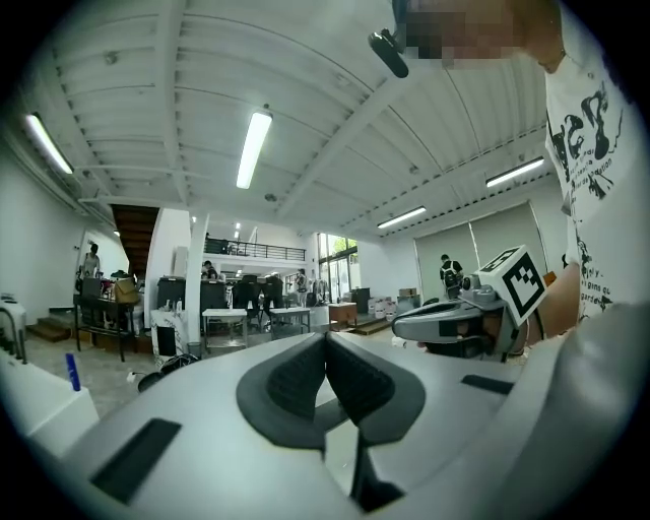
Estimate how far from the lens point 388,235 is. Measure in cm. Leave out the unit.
553.4

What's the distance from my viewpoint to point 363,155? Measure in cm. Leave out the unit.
207.4

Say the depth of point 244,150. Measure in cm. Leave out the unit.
144.3

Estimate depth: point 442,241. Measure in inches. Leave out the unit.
164.1

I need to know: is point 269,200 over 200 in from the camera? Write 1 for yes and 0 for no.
0

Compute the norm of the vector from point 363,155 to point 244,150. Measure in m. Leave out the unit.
1.675

